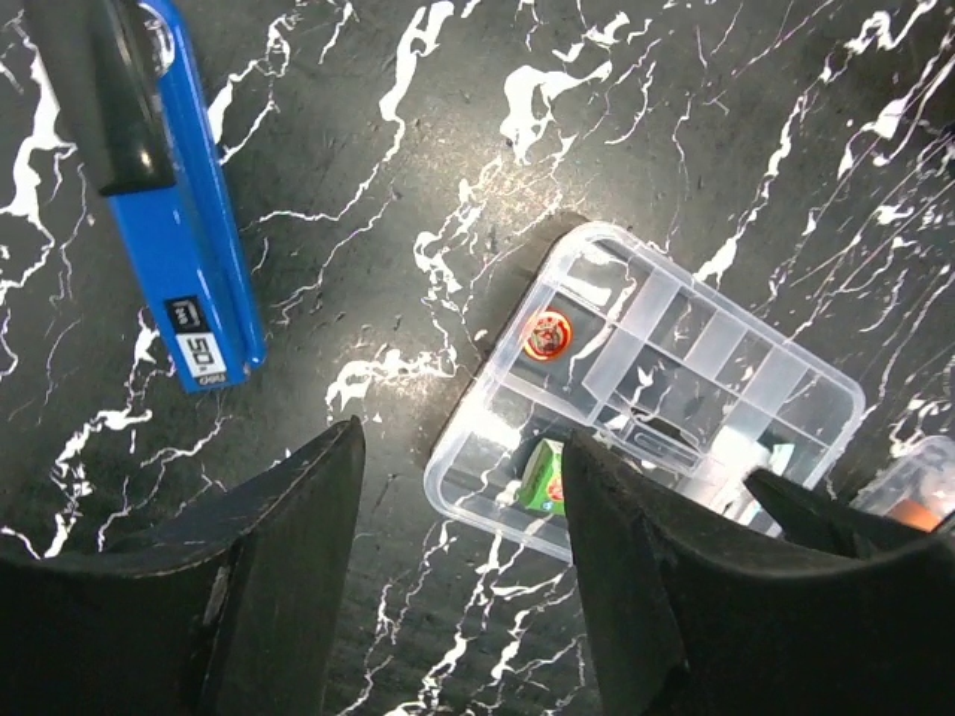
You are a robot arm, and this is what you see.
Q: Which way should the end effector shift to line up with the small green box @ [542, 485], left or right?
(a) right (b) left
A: (a) right
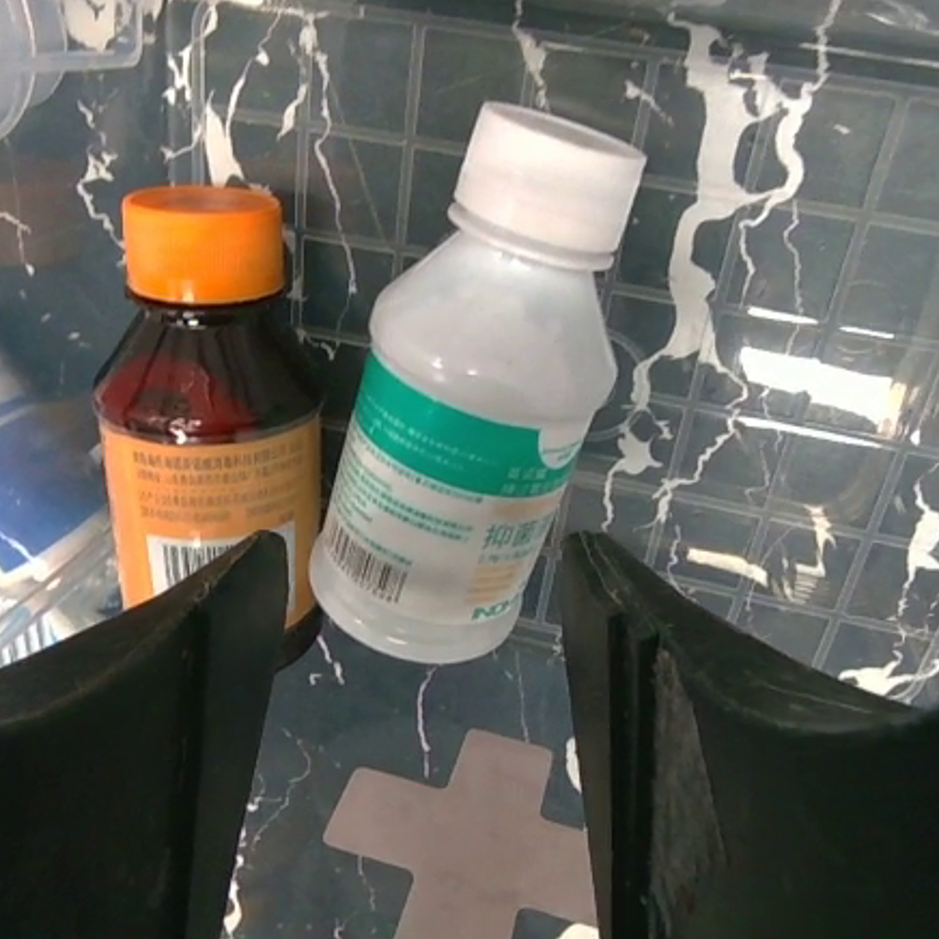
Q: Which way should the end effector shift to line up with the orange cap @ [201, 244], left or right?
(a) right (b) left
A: (b) left
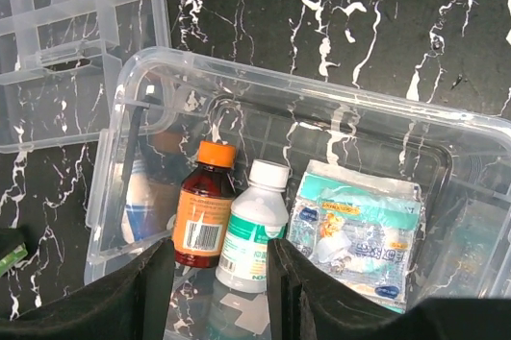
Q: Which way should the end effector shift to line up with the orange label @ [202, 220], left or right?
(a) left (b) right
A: (a) left
